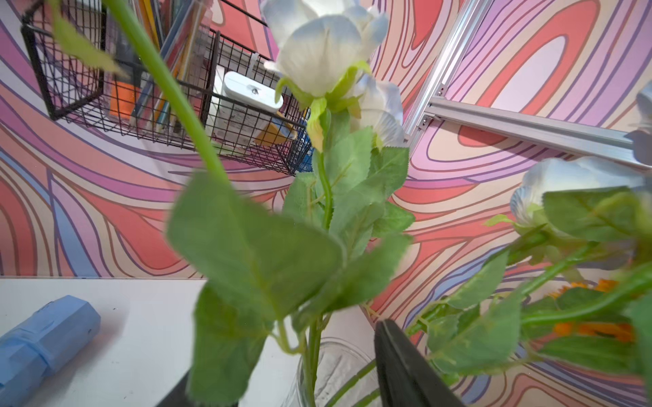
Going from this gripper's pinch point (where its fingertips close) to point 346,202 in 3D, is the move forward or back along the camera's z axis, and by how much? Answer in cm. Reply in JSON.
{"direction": "forward", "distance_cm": 4.9}

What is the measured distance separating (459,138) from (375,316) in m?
0.42

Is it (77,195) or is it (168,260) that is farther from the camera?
(168,260)

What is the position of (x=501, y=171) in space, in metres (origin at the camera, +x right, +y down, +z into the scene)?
(0.329, -0.052, 0.400)

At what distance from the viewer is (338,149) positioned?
0.499ft

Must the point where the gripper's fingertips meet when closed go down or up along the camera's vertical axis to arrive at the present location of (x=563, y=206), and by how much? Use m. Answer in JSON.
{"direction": "up", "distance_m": 0.049}

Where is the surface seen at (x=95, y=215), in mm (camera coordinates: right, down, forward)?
(-365, 21, 380)

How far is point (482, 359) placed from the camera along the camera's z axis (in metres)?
0.10

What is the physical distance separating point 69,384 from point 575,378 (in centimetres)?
61.7

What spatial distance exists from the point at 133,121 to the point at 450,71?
569 millimetres

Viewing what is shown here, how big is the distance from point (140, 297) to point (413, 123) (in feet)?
2.02

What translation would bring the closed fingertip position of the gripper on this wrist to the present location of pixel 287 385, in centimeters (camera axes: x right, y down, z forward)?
(-4.2, 20.6, 24.7)

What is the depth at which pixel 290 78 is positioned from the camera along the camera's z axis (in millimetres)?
137

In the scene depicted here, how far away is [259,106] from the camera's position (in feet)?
0.74

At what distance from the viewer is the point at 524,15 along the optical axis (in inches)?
15.69

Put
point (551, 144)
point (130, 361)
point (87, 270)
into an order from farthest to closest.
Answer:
point (87, 270), point (551, 144), point (130, 361)

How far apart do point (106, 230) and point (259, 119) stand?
360 mm

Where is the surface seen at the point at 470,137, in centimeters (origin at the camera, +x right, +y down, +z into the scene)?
(30.8, -12.0, 45.1)

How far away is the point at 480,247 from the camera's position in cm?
41.1

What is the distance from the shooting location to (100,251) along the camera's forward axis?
0.41m

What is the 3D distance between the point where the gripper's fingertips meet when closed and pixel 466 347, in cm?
7.6

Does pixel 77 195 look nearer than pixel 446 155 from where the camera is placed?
Yes

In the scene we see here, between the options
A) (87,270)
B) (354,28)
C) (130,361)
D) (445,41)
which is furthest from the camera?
(445,41)

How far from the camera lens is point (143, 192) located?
0.39 meters

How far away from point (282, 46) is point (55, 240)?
495 mm

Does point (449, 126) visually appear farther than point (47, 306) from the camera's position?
Yes

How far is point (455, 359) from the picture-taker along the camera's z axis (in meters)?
0.11
